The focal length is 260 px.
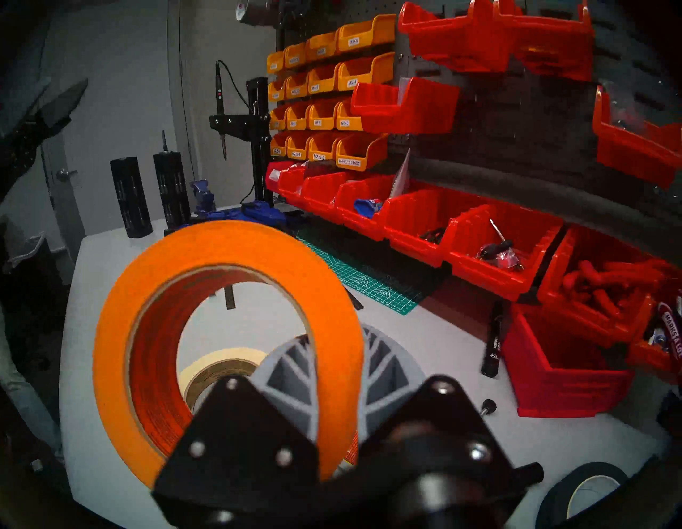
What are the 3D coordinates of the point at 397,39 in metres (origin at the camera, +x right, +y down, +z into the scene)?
(0.119, -0.432, 0.442)

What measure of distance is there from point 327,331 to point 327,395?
22mm

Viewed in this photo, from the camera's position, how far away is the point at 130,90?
152.1 centimetres

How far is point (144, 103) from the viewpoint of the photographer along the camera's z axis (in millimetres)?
1622

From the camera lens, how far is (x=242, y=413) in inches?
2.46

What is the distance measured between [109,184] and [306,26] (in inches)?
75.51

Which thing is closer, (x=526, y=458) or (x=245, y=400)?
(x=245, y=400)

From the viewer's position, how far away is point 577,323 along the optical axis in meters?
0.212

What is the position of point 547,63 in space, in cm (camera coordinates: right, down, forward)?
(23.5, -22.1, 22.0)

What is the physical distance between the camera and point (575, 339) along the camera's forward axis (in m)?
0.264

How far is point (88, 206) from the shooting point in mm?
1603

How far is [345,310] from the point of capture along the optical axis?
92 mm

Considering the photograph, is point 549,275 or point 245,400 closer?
point 245,400

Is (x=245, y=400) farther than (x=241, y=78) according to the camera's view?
No

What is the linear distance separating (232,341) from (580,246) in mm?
482

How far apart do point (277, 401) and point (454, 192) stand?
0.441 metres

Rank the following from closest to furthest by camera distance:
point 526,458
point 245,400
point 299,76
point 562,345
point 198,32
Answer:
point 245,400, point 526,458, point 562,345, point 299,76, point 198,32

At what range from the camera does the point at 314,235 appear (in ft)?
2.112

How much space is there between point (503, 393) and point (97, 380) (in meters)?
0.348

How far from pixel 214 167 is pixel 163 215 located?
0.664 m

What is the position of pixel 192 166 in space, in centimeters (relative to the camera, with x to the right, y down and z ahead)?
(-119.0, -79.2, 202.9)

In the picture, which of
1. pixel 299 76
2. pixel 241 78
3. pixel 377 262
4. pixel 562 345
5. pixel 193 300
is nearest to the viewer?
pixel 193 300

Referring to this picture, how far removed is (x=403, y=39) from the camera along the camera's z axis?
43.5 cm
